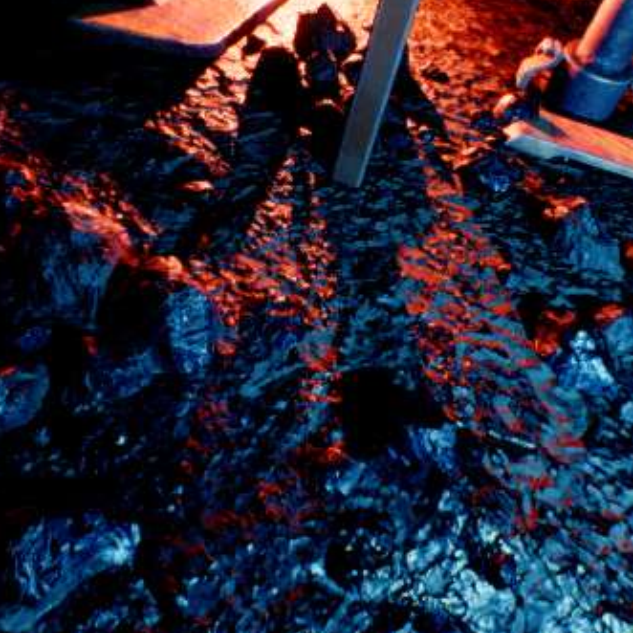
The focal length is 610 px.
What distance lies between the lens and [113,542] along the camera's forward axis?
133 centimetres

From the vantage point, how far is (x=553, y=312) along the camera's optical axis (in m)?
1.92

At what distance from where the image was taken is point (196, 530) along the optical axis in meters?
1.40

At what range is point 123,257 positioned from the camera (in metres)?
1.75

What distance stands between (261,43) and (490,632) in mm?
2435

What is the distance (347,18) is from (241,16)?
0.88 meters

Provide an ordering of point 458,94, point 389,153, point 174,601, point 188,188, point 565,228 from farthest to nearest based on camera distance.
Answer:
point 458,94
point 389,153
point 565,228
point 188,188
point 174,601

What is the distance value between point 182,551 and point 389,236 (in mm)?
1166

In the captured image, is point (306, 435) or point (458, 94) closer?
point (306, 435)

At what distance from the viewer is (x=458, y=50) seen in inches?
133

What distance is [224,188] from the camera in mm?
2104

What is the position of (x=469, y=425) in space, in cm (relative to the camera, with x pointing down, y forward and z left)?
(27, 169, -41)

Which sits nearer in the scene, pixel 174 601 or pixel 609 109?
pixel 174 601

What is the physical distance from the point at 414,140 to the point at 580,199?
713mm

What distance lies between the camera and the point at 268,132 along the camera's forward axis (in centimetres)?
232

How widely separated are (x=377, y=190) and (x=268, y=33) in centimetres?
129

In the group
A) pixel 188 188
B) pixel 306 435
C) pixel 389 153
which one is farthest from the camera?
pixel 389 153

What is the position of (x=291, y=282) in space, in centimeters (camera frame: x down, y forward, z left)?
(-12, 188, 7)

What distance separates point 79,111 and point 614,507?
2107 mm

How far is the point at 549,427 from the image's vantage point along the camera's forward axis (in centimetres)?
174

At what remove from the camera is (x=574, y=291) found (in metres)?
2.13

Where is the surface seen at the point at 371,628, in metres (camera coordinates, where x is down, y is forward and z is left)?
(0.61, 1.37, -0.11)

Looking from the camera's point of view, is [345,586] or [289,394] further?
[289,394]
